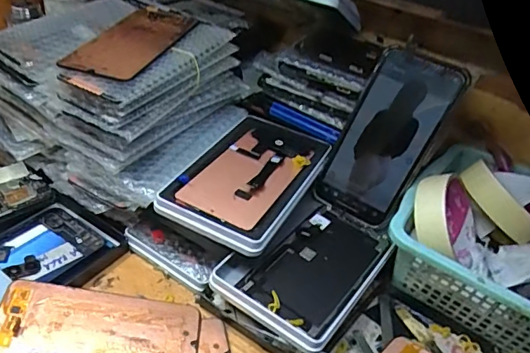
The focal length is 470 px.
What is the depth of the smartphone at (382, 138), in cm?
41.9
